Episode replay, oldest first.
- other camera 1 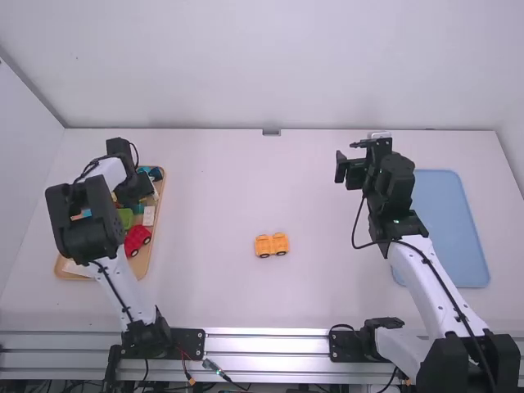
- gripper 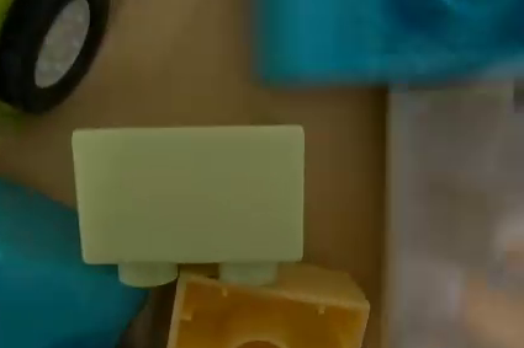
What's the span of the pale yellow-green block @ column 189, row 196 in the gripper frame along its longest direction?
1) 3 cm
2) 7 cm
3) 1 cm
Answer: 1) 3 cm
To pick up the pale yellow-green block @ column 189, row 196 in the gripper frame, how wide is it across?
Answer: 2 cm
